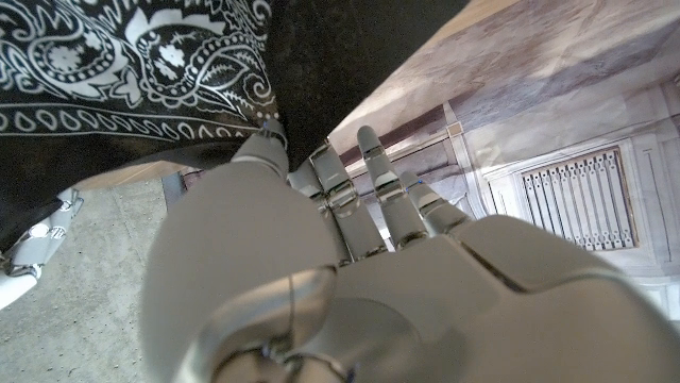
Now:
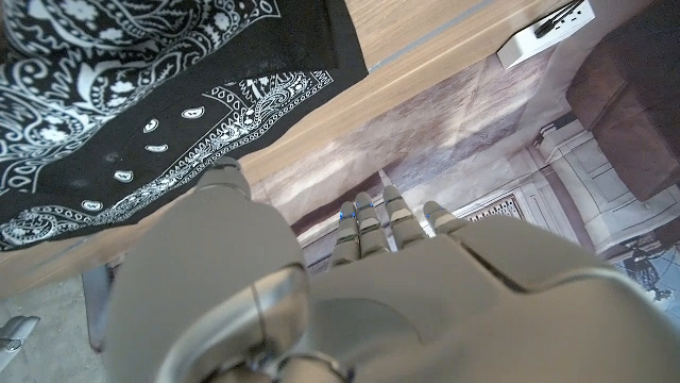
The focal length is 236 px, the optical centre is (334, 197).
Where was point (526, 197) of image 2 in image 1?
[637, 151]
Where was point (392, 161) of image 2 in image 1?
[462, 92]
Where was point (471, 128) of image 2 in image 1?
[581, 53]
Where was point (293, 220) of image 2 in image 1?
[342, 151]
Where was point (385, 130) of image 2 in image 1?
[460, 52]
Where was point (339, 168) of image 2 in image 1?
[397, 97]
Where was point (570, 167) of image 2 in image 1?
out of view
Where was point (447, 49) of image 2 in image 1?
out of view
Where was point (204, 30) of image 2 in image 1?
out of view
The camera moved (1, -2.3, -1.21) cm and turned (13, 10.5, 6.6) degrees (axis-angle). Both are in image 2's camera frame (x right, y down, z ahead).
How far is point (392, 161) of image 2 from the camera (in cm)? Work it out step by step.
Same point in image 1: (462, 92)
Lens distortion: small, but non-square pixels can throw off triangulation
Depth ≈ 58.4 cm
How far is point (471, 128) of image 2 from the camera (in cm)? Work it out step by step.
Same point in image 1: (581, 53)
Lens distortion: small, but non-square pixels can throw off triangulation
Depth ≈ 55.1 cm
